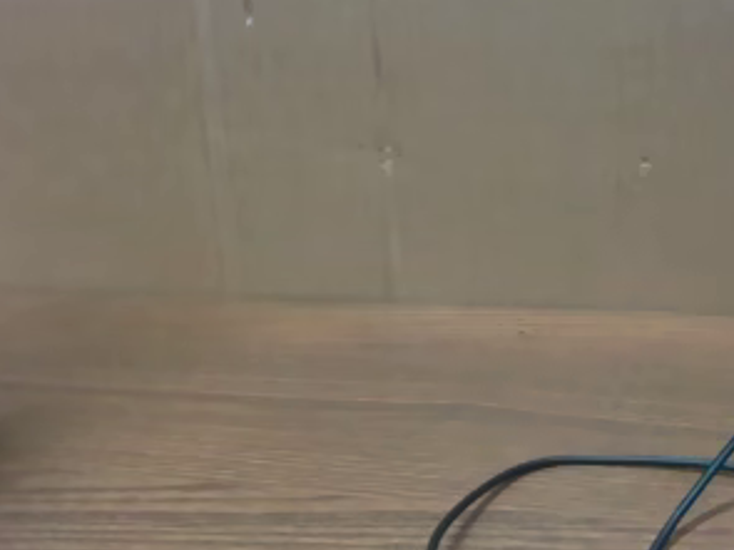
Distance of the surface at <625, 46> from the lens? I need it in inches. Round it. 21 in.
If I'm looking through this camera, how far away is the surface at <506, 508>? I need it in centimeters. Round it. 40 cm.
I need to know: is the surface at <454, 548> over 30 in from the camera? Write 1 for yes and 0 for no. 0
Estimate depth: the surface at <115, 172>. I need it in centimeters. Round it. 69 cm.
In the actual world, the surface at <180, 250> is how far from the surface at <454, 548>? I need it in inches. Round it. 16 in.
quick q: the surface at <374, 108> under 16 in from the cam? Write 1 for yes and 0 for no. 0
